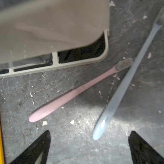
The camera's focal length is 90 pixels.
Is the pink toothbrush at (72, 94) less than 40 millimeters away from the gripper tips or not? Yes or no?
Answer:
No
